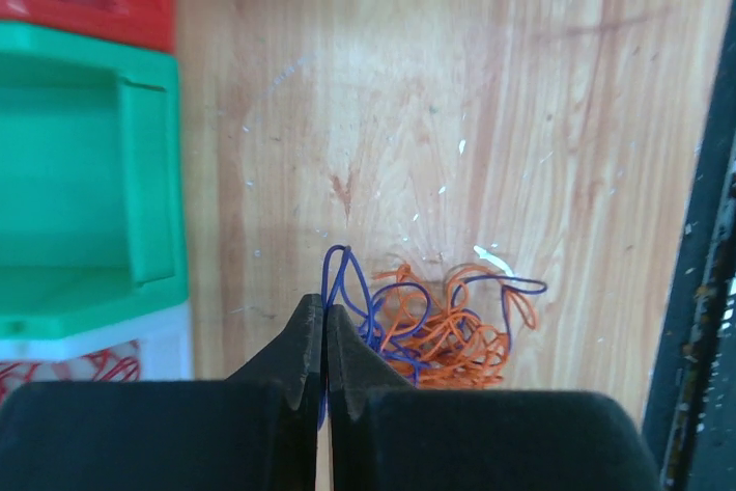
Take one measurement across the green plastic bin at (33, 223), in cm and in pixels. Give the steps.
Physical span ≈ 13.0 cm
Opposite edges: (33, 26), (33, 358)
Span in pixels = 358 - 26 = 332 px
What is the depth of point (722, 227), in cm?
26.9
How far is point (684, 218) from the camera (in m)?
0.265
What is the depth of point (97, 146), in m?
0.242
